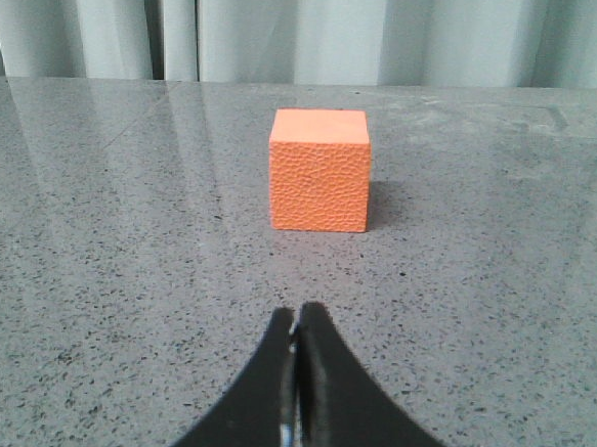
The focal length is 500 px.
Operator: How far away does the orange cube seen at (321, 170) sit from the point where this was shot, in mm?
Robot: From where the picture was taken, the orange cube seen at (321, 170) is about 296 mm away.
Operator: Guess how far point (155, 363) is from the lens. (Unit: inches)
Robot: The camera is separated from point (155, 363) by 8.6 in.
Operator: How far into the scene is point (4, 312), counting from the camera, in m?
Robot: The z-distance from the camera to point (4, 312) is 0.247 m.
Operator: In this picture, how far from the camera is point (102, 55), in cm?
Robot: Seen from the camera, point (102, 55) lies at a depth of 64.8 cm.
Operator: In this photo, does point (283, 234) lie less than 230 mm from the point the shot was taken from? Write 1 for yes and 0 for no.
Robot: 0
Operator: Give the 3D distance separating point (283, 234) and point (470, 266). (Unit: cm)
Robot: The real-world distance between point (283, 234) and point (470, 266) is approximately 11.1 cm.
